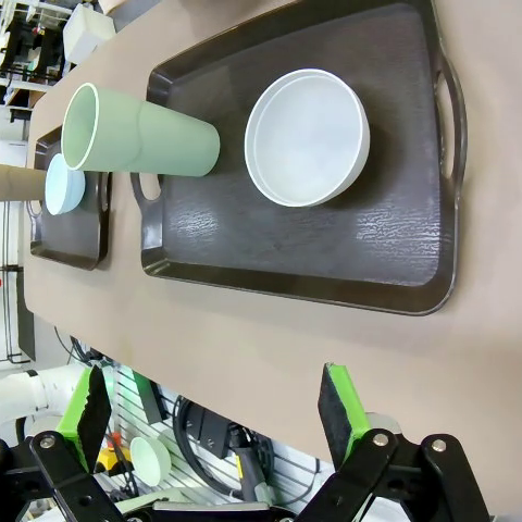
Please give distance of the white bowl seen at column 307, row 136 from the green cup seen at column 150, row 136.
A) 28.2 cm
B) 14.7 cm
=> B) 14.7 cm
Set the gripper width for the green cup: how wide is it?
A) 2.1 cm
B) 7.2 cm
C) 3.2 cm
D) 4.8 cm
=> B) 7.2 cm
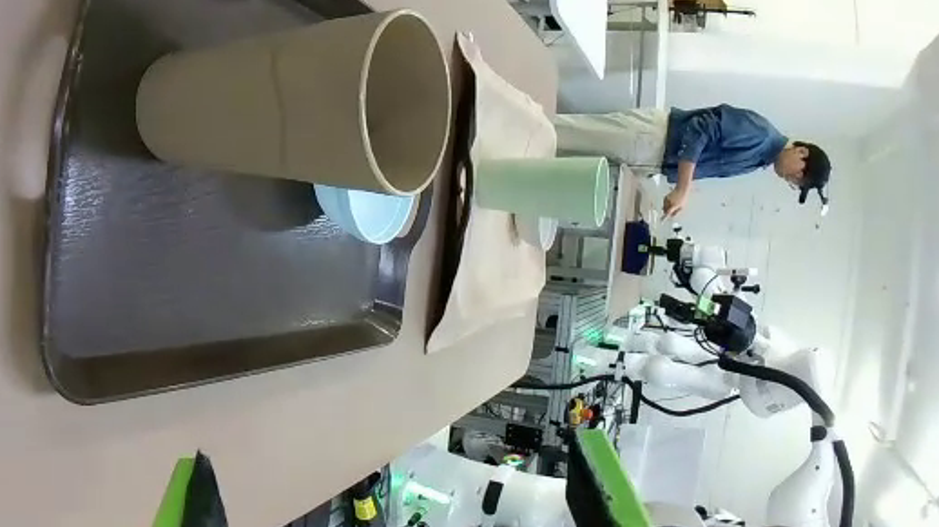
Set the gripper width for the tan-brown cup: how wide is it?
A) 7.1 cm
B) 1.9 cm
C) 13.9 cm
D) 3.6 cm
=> A) 7.1 cm
